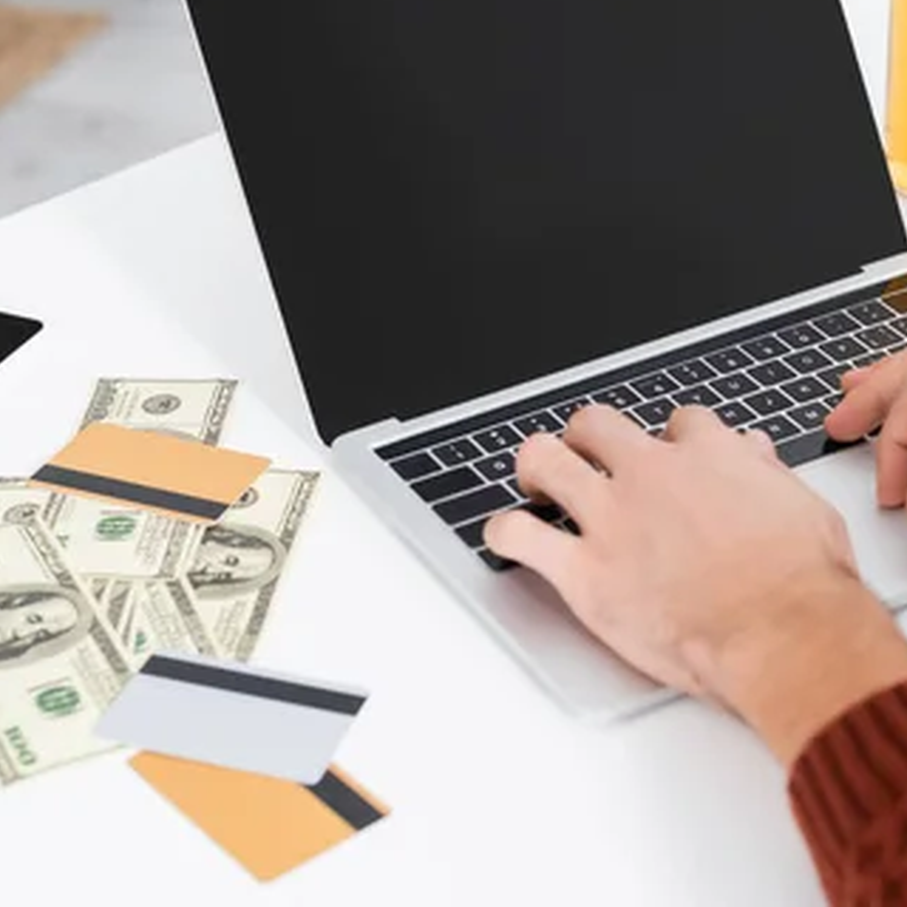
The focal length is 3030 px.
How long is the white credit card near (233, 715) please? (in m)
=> 0.08 meters
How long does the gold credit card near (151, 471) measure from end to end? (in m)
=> 0.09 meters
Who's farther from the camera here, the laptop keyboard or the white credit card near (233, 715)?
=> The laptop keyboard
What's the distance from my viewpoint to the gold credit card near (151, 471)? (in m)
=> 1.20 meters
